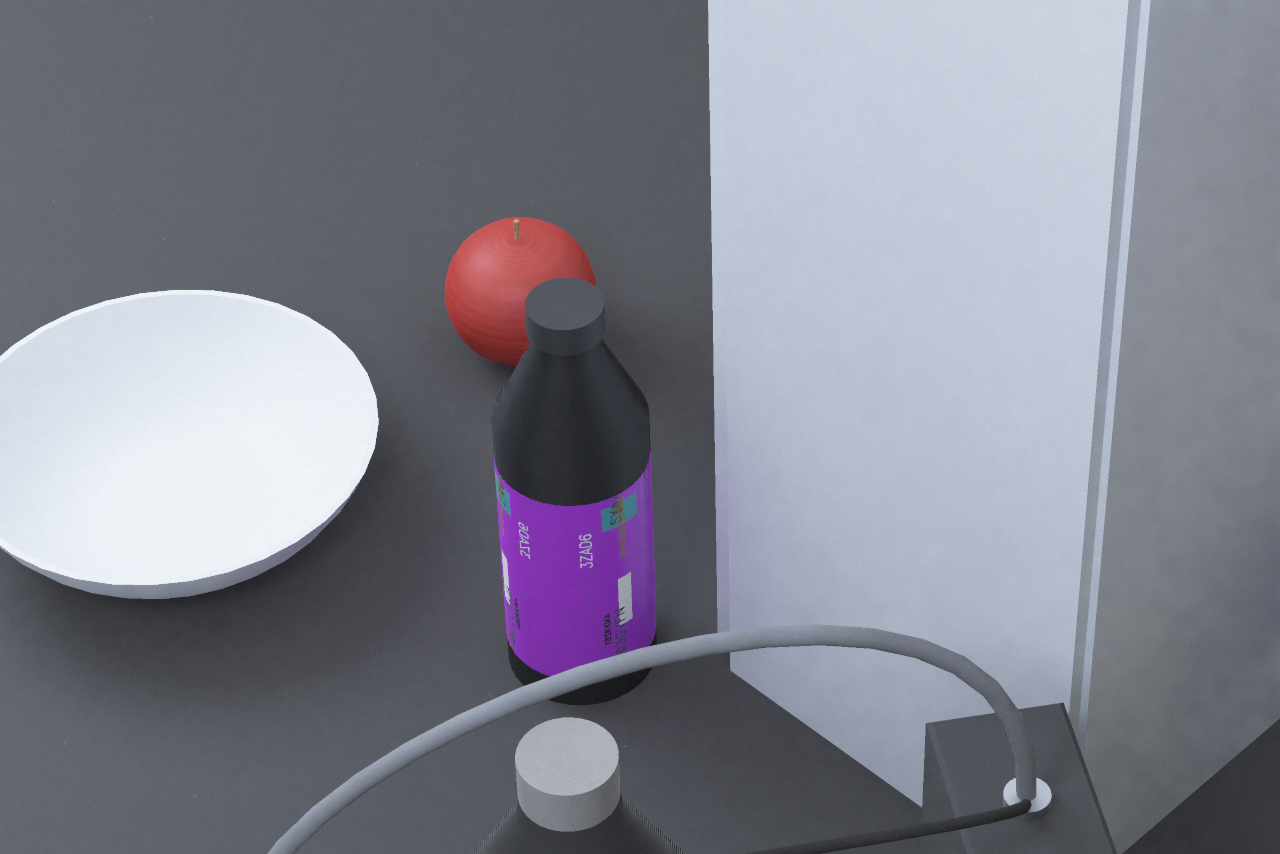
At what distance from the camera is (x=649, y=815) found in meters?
1.441

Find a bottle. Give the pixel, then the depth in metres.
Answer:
(574, 497), 1.403 metres

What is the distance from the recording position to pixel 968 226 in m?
1.225

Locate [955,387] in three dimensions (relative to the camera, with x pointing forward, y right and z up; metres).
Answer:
(1.278, 0.111, 0.014)

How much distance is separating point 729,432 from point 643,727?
0.471ft

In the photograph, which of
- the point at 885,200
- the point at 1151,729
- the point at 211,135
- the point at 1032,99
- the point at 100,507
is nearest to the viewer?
the point at 1032,99

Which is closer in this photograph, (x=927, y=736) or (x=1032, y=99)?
(x=1032, y=99)

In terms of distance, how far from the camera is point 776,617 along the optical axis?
1.448 meters

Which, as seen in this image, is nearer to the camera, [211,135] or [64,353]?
[64,353]

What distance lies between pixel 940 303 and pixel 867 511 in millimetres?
127

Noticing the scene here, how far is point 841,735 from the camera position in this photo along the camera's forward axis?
1.458 metres

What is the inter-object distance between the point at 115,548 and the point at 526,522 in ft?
0.729

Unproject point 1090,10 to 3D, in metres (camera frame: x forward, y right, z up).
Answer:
(1.123, 0.139, 0.128)

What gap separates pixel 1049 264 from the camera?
120.3 cm

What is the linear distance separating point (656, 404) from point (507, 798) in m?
0.236

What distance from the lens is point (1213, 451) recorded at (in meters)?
1.301

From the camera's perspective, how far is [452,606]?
60.12 inches

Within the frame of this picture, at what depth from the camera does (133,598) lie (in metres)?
1.507
